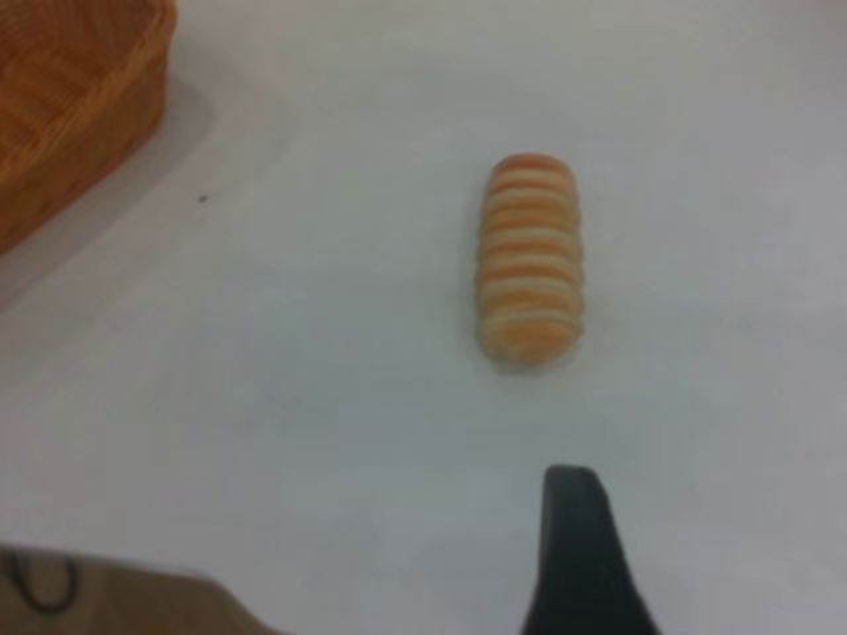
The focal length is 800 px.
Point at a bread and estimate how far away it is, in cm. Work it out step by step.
Pixel: (530, 258)
Opposite edges: (478, 261), (581, 261)
Span in the image = 581 - 478 = 103 px
True span ~ 6.0 cm
Depth = focal length * true span / span in the image = 800 * 6.0 / 103 = 46.6 cm
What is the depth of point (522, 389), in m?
0.466
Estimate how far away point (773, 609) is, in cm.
40.0
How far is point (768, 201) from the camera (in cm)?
53.1
